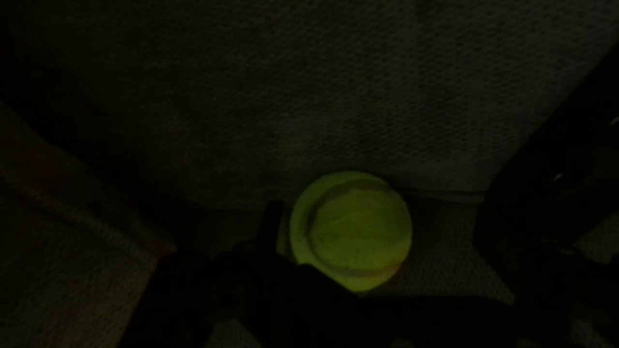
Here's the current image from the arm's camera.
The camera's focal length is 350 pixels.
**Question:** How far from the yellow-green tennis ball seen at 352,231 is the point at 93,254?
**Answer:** roughly 12.1 centimeters

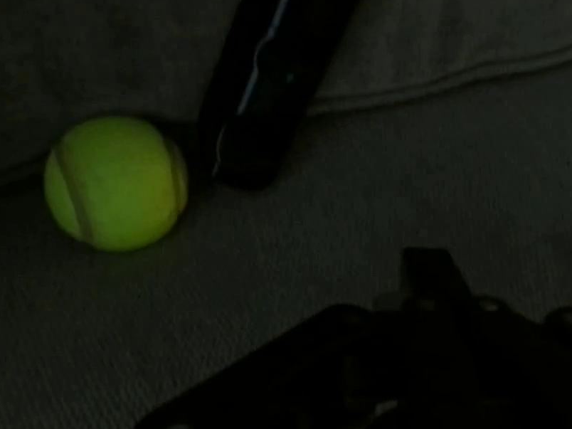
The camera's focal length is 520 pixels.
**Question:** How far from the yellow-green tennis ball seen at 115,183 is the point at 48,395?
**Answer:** roughly 8.9 centimeters

